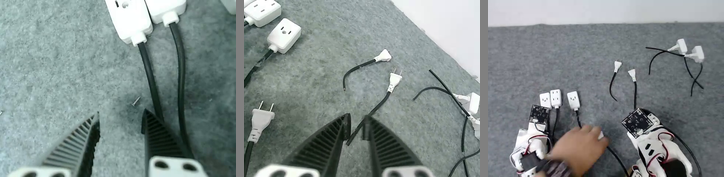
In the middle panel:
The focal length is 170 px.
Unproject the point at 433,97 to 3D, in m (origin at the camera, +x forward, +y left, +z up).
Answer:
(0.359, -0.147, -0.019)

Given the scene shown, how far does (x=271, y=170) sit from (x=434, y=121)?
314 millimetres

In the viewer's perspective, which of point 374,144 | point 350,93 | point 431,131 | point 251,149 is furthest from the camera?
point 431,131

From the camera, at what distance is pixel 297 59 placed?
259mm

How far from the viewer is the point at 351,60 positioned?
0.995ft

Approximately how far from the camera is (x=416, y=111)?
0.321 m

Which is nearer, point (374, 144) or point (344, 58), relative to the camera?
point (374, 144)

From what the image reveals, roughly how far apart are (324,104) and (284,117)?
2.17 inches

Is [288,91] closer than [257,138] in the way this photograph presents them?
No

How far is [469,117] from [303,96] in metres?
0.345

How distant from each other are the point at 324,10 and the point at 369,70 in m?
0.150

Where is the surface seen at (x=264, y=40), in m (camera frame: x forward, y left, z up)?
(0.250, 0.152, 0.072)

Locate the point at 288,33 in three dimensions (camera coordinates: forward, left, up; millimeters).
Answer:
(250, 116, 82)

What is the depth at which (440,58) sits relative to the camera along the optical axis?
434 mm

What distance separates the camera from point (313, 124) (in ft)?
0.747

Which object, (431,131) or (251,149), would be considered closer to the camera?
(251,149)

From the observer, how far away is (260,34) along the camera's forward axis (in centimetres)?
25.2

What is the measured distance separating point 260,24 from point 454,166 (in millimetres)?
400

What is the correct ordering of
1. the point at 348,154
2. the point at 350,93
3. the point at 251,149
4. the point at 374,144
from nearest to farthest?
1. the point at 374,144
2. the point at 251,149
3. the point at 348,154
4. the point at 350,93

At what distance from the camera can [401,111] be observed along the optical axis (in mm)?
304

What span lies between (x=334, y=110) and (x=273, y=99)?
0.267 ft

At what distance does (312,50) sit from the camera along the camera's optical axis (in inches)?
10.90

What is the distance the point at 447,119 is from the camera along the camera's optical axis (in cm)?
34.7
